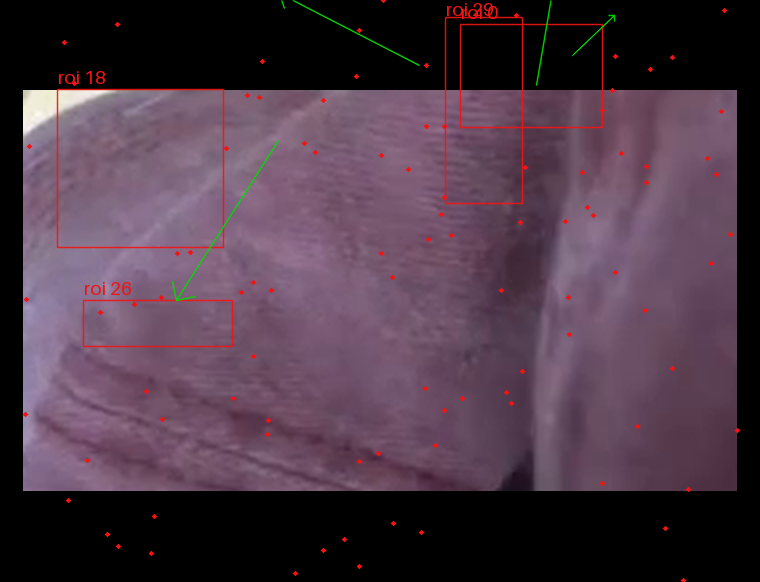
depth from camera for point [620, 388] 3.0 in
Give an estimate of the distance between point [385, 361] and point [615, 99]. 1.6 in
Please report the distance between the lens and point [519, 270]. 3.9 in
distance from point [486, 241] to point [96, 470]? 2.2 in
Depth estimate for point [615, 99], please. 3.5 in
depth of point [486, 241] 3.9 in
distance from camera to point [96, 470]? 4.5 in
